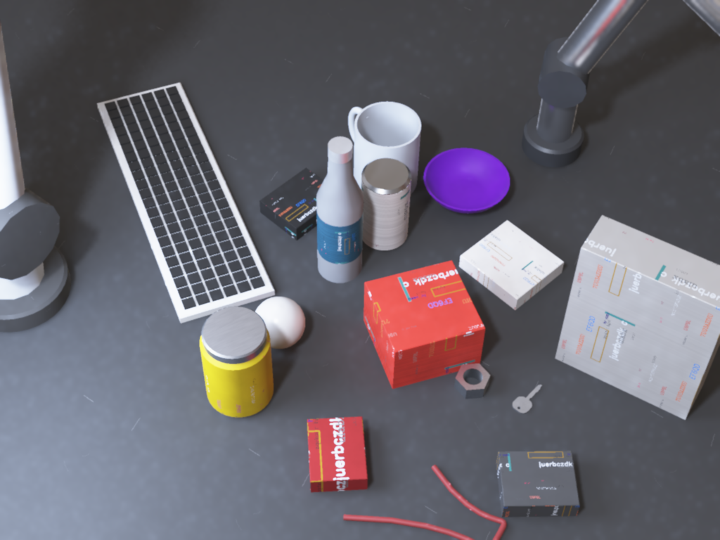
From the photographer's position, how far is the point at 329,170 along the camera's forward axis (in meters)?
1.540

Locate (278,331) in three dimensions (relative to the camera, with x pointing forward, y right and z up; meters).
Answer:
(1.559, -0.102, -0.077)

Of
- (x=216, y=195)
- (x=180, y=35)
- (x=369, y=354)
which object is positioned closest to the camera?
(x=369, y=354)

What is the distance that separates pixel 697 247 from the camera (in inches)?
67.93

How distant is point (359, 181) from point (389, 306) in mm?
276

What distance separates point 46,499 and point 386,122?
69.8cm

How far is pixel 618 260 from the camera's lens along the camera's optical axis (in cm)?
142.0

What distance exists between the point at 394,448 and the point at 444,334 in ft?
0.496

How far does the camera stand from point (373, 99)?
6.247 feet

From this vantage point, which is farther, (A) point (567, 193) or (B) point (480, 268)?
(A) point (567, 193)

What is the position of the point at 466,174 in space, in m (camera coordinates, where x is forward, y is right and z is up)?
(1.799, 0.154, 0.139)

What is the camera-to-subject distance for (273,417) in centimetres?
154.0

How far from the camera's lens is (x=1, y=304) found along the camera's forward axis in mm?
1600

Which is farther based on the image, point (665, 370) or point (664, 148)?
point (664, 148)

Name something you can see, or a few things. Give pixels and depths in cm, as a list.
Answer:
- jar [237,361]: 144.7 cm

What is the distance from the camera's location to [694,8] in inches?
61.39

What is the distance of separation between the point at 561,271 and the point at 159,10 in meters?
0.812

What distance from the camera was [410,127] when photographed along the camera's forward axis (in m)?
1.755
